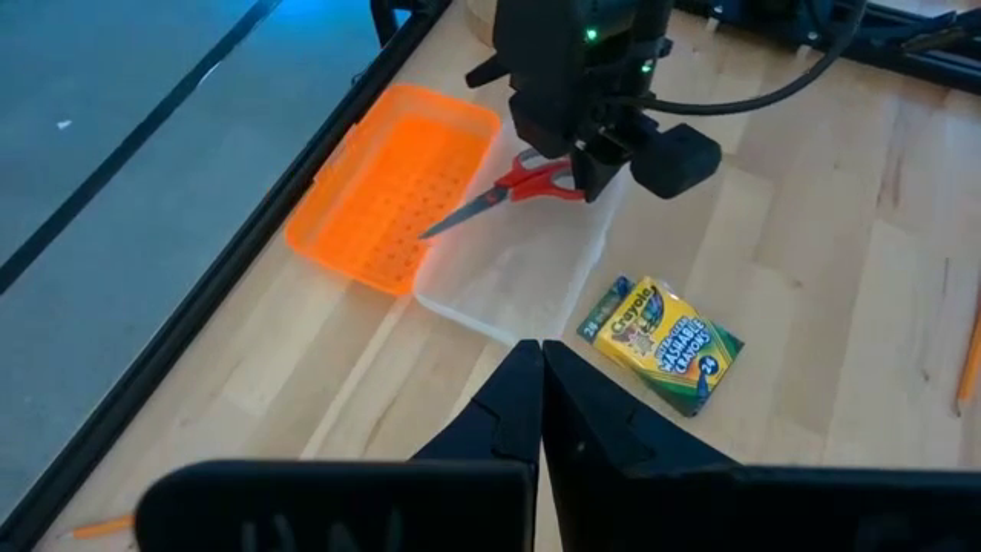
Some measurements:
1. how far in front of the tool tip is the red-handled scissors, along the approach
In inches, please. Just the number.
14
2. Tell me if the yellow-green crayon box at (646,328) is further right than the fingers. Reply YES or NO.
YES
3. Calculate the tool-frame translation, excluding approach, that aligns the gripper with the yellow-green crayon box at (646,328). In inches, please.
right: 4; down: 5
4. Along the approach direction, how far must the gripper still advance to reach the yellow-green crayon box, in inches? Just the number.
11
